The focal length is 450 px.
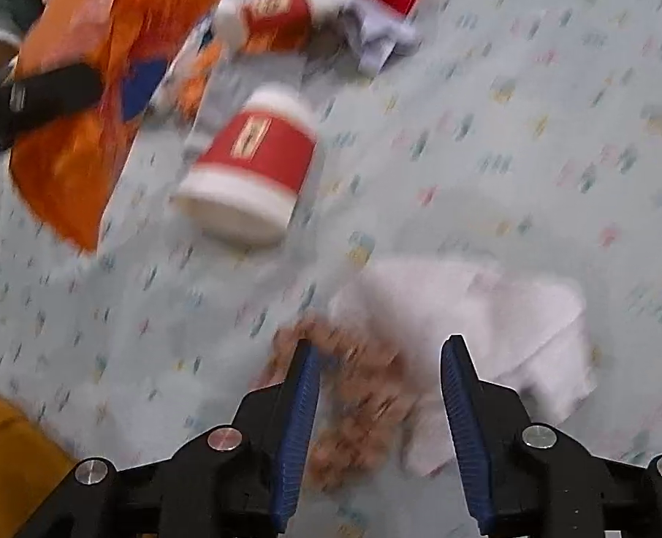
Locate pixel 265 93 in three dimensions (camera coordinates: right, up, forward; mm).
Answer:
(-43, 109, 269)

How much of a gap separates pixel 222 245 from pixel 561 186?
0.201 m

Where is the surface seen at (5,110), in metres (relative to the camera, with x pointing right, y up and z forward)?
(-0.091, 0.041, 0.095)

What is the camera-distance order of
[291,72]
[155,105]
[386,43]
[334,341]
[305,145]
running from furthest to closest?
1. [155,105]
2. [291,72]
3. [386,43]
4. [305,145]
5. [334,341]

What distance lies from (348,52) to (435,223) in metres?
0.174

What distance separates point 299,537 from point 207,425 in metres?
0.077

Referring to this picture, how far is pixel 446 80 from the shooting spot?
0.272 meters

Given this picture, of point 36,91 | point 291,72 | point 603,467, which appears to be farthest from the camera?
point 291,72

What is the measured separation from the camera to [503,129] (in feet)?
0.787

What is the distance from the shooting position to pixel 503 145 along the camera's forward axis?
0.235 meters

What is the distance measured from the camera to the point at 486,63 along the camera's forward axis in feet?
0.875

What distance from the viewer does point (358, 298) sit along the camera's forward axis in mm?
215

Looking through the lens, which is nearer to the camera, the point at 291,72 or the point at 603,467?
the point at 603,467

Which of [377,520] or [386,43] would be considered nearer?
[377,520]

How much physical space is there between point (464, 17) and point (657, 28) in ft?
0.495

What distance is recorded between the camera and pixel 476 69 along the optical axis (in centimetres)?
26.7

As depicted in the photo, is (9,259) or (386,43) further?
(9,259)

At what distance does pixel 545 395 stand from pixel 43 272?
0.391 m

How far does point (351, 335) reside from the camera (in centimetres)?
20.7

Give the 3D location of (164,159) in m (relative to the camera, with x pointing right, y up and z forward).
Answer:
(-0.137, 0.086, 0.343)

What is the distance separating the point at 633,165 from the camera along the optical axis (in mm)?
199

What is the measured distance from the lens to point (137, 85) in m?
0.181

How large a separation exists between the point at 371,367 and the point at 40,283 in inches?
12.22
